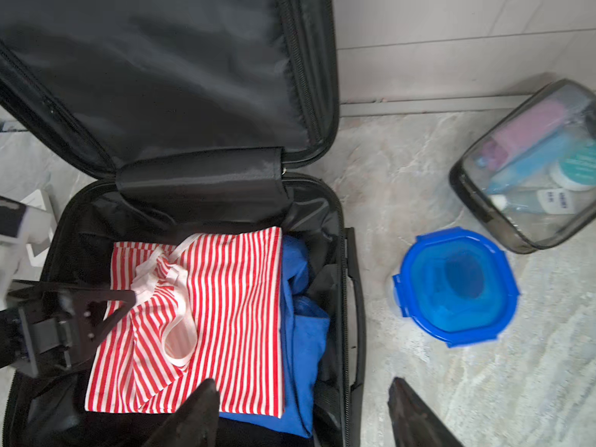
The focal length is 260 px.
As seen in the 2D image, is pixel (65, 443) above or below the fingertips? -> below
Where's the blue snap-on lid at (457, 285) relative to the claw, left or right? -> right
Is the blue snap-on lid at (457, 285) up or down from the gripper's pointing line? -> down
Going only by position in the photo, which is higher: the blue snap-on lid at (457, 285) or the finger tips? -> the blue snap-on lid at (457, 285)
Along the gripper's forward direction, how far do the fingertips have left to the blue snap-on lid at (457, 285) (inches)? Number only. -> 4.5
